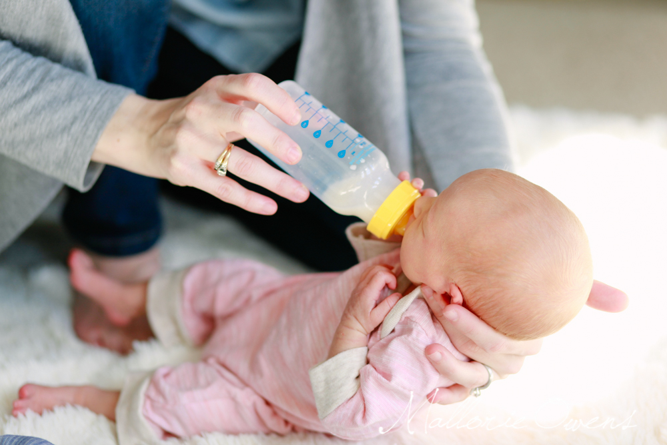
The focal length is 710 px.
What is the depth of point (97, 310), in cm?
63.9
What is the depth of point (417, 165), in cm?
61.5
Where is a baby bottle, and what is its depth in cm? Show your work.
Location: (343, 167)
Edges: (260, 104), (404, 227)
Size in the image = √((404 − 260)² + (227 − 104)²) = 189 px
True size ≈ 12.7 cm
Depth = focal length × true size / size in the image = 710 × 12.7 / 189 = 47.7 cm
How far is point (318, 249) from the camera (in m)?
0.69
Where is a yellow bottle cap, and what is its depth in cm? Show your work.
Location: (394, 211)
Edges: (377, 236), (411, 184)
Size in the image = √((411 − 377)² + (236 − 184)²) = 62 px
True size ≈ 4.1 cm
Depth = focal length × true size / size in the image = 710 × 4.1 / 62 = 47.0 cm
